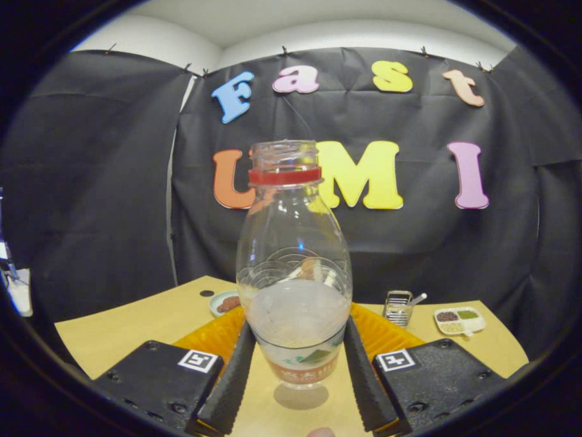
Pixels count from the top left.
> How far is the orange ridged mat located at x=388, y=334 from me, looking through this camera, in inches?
The camera is 3.4 inches from the orange ridged mat located at x=388, y=334.
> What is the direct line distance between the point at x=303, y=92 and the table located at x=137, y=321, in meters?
Looks like 1.242 meters.
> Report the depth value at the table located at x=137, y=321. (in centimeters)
Around 45.3 centimeters.
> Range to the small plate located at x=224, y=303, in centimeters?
About 61.6 centimeters from the camera.
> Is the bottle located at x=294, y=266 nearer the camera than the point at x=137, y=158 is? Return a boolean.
True
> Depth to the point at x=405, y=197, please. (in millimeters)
About 663 millimeters from the camera.
